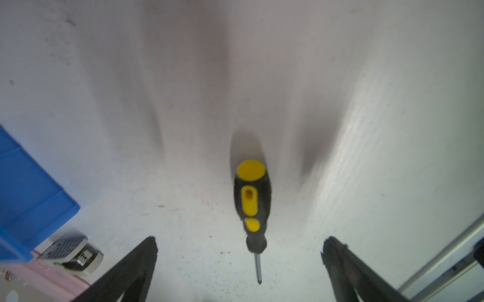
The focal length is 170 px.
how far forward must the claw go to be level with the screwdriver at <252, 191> approximately 2.1 cm
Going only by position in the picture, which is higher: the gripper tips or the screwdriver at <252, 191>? the screwdriver at <252, 191>
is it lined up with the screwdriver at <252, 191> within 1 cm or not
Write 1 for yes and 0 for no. 0
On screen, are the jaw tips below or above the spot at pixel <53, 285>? above
